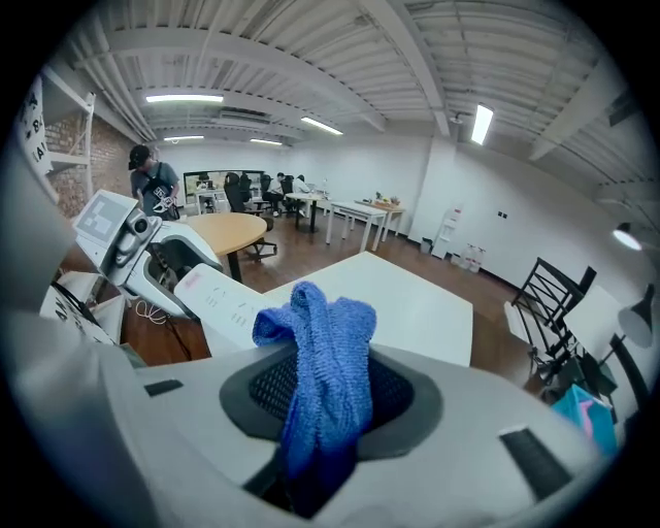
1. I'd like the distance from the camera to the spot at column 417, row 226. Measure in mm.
3423 mm
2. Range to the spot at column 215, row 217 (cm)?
118.3 cm
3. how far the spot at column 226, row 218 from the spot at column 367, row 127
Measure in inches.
176.0 in
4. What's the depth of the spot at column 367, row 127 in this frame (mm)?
3459 mm
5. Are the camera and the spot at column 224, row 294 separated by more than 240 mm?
nope
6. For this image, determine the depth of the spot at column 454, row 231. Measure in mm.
2807 mm
